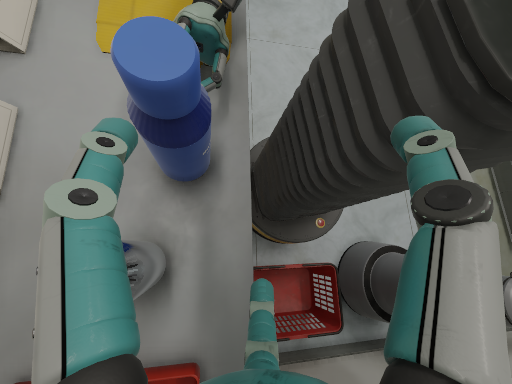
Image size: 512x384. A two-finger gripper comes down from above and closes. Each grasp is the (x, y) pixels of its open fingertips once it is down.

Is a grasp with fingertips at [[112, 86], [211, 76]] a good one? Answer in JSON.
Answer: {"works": true}

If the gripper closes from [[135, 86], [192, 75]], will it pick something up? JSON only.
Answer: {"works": false, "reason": "too_narrow"}

